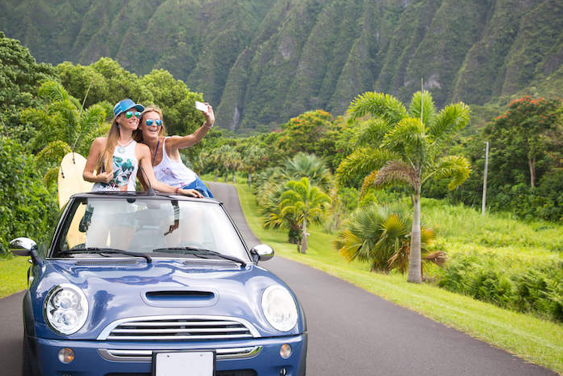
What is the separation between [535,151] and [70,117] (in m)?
42.6

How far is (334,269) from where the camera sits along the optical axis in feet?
64.8

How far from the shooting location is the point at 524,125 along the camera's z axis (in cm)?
5346

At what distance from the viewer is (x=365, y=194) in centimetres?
2068

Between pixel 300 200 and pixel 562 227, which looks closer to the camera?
pixel 300 200

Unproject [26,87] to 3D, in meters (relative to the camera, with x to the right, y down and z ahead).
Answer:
(-19.87, -7.79, 44.20)

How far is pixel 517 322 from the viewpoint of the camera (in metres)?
10.3

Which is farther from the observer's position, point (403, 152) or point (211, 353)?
point (403, 152)

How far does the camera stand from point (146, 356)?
128 inches

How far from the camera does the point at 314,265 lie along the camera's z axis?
72.9 ft

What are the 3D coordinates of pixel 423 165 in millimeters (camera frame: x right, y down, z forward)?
(4798, -756, 19588)

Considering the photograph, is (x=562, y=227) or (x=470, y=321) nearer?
(x=470, y=321)

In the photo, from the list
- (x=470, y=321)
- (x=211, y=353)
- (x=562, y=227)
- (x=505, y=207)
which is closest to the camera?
(x=211, y=353)

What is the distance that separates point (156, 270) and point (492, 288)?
13.4 meters

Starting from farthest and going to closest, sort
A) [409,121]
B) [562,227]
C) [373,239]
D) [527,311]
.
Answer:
[562,227]
[373,239]
[409,121]
[527,311]

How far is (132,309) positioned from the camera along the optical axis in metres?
3.34

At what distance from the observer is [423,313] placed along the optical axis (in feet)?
32.4

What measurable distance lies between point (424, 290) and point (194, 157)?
5839 cm

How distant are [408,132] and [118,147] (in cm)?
1367

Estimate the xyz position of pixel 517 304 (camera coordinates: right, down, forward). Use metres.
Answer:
(5.57, 2.75, 13.76)

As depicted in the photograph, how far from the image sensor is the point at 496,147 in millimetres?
55747

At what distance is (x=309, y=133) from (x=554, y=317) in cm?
5929

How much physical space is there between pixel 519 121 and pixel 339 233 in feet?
120
